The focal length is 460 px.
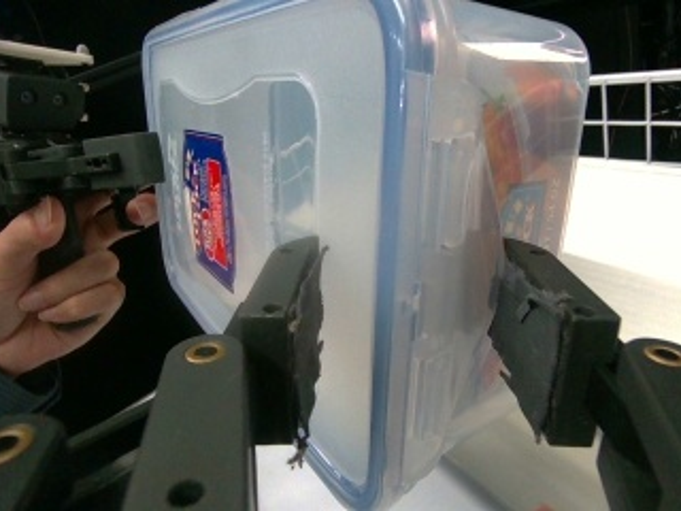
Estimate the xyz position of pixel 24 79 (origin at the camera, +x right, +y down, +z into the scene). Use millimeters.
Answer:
(-168, -94, 252)

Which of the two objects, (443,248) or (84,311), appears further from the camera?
(84,311)

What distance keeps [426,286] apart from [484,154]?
0.03 m

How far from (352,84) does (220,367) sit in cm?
5.8

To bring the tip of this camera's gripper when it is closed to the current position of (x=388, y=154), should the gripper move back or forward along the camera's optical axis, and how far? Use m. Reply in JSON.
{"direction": "back", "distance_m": 0.028}

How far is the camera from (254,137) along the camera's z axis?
164mm

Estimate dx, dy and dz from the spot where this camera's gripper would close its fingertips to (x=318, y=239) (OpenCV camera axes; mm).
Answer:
(-19, -10, 4)

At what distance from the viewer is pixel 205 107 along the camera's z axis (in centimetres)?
19.6

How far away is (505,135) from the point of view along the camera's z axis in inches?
4.17

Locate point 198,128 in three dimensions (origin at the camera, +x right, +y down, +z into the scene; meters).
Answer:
(-0.062, -0.055, 0.205)

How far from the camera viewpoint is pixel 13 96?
0.819ft

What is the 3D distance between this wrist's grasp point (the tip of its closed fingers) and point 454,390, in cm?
3.1

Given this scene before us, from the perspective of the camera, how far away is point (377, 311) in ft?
0.30

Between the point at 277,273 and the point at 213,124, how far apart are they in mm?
123

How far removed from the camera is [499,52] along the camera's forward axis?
0.09m

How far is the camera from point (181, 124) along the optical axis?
221mm

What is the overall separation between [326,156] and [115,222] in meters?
0.22

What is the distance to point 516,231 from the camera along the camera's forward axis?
0.13m

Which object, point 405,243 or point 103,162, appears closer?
point 405,243

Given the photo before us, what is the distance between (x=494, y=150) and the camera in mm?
103

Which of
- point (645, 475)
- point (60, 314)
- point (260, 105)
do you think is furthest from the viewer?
point (60, 314)

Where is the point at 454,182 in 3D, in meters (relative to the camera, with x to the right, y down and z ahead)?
(0.022, -0.014, 0.087)

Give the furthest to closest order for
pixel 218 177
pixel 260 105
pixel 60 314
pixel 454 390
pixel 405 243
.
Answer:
pixel 60 314 → pixel 218 177 → pixel 260 105 → pixel 454 390 → pixel 405 243

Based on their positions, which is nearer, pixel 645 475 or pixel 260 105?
pixel 645 475

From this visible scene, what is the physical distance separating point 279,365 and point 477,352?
61 mm

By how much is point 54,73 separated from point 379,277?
274 mm

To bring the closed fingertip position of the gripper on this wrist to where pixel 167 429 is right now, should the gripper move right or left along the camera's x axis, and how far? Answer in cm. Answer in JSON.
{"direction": "left", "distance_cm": 3.4}
